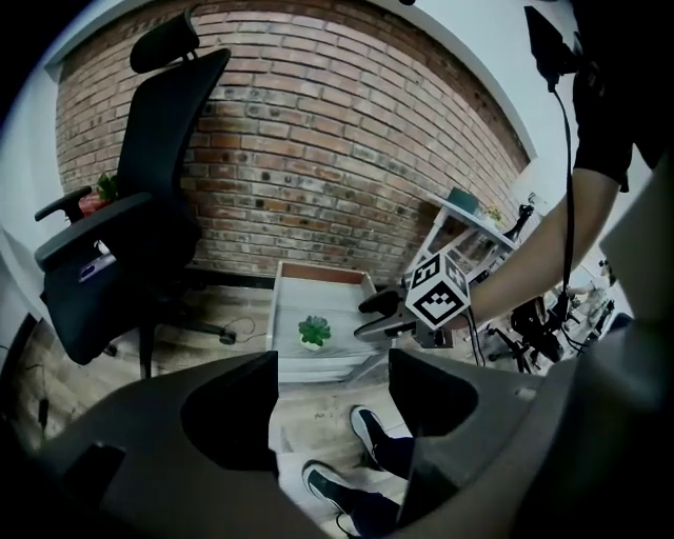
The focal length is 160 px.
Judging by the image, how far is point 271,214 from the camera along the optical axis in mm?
646

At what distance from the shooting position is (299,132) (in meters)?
0.466

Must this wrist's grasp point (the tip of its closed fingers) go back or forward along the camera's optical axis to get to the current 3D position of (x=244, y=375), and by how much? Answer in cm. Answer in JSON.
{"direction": "back", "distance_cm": 5.6}

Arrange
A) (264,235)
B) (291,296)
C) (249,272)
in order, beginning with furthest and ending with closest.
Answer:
(249,272) > (264,235) > (291,296)

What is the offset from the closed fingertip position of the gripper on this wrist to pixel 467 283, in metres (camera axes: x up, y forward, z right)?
(0.037, 0.086, 0.183)

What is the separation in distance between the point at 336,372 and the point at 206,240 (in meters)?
0.815

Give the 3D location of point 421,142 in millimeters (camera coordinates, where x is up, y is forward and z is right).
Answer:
(581, 550, 380)

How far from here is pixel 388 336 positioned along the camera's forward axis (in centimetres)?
24.5

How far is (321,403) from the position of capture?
53.2 centimetres

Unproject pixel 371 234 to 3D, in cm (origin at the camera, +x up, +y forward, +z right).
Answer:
(20.1, 82.1, 18.2)

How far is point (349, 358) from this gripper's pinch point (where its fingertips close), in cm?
37.1

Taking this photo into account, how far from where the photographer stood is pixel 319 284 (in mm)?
564

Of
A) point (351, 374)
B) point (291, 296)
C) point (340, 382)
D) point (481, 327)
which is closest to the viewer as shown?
point (291, 296)

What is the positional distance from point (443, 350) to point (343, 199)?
1146 mm

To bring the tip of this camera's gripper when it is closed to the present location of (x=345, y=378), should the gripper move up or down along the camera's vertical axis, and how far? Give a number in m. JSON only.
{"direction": "down", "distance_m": 0.389}

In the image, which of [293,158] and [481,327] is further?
[481,327]

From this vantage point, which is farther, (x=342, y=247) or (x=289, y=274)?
(x=342, y=247)

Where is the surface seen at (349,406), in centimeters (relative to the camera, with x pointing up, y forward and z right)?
(-56.1, 54.9, 5.2)

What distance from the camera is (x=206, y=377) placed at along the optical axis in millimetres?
41

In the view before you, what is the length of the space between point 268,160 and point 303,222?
300 millimetres

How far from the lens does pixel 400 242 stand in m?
0.897

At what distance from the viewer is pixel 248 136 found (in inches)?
17.01

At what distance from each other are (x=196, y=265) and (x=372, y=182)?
988 mm

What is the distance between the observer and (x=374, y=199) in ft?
2.291

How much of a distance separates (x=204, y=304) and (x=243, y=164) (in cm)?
69.1

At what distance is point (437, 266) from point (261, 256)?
0.780 meters
